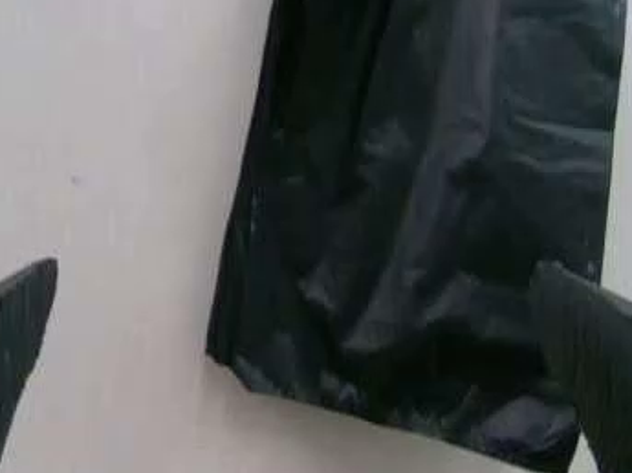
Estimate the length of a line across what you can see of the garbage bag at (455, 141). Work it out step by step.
Actual size ~ 27.4 cm
Edge pixels: (256, 106), (609, 169)
Size in the image = sqrt((609 - 256)**2 + (169 - 106)**2) = 359 px
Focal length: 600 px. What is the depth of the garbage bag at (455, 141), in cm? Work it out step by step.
Depth = focal length * actual size / size in the image = 600 * 27.4 / 359 = 45.8 cm
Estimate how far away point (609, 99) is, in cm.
45.7
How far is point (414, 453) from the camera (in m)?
0.58
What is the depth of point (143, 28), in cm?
51.2
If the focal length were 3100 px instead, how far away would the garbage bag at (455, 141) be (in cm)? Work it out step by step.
Depth = focal length * actual size / size in the image = 3100 * 27.4 / 359 = 236.6 cm
